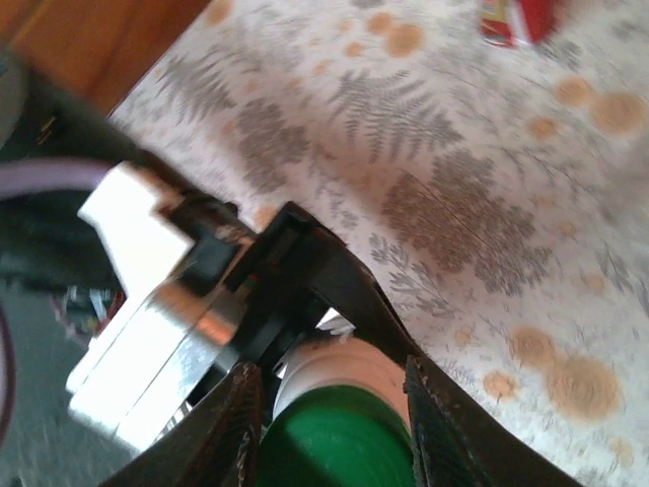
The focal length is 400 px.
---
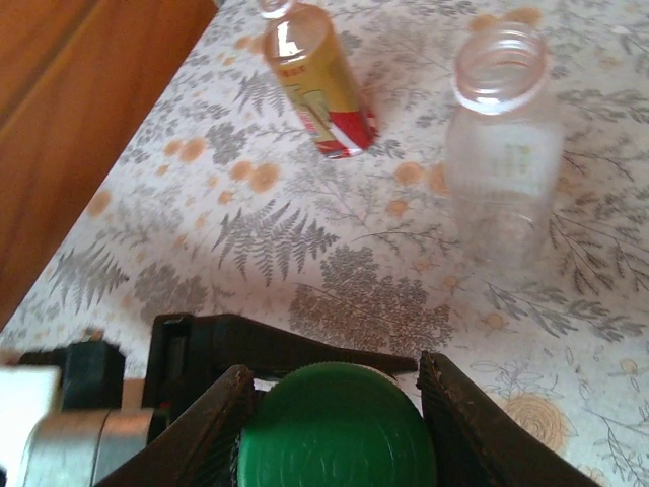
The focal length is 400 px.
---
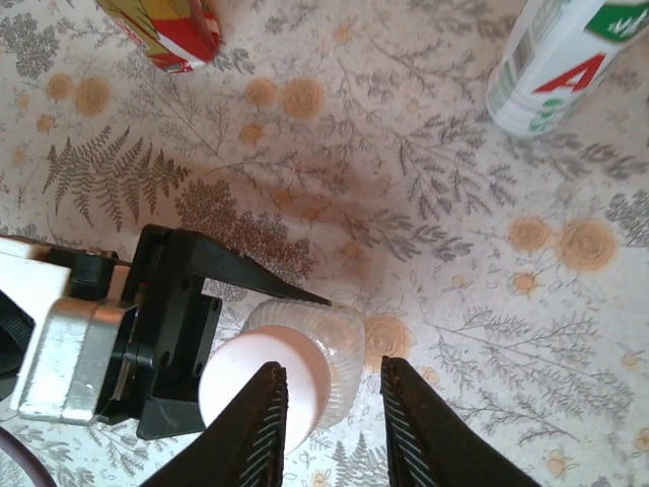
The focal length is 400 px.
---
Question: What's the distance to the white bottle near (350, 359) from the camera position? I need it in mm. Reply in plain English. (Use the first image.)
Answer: The distance between the lens and the white bottle near (350, 359) is 122 mm.

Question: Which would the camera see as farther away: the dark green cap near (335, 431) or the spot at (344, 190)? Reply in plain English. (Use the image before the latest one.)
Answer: Of the dark green cap near (335, 431) and the spot at (344, 190), the camera is farther from the spot at (344, 190).

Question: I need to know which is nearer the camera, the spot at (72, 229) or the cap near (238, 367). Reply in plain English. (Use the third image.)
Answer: Looking at the spot at (72, 229) and the cap near (238, 367), the camera sits closer to the cap near (238, 367).

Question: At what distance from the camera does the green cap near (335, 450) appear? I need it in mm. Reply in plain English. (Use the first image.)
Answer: In camera coordinates, the green cap near (335, 450) has a depth of 85 mm.

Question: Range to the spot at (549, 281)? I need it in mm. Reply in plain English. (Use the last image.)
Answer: The spot at (549, 281) sits 299 mm from the camera.

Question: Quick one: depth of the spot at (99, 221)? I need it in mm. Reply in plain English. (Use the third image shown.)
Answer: The depth of the spot at (99, 221) is 371 mm.

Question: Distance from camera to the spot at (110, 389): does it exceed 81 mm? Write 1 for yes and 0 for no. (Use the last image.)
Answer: 1

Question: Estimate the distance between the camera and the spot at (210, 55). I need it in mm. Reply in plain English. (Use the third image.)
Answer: From where the picture was taken, the spot at (210, 55) is about 356 mm away.

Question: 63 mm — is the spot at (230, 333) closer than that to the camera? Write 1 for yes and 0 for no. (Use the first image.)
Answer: 0

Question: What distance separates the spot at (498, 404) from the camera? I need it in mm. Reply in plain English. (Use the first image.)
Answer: The distance from the camera to the spot at (498, 404) comes out to 303 mm.

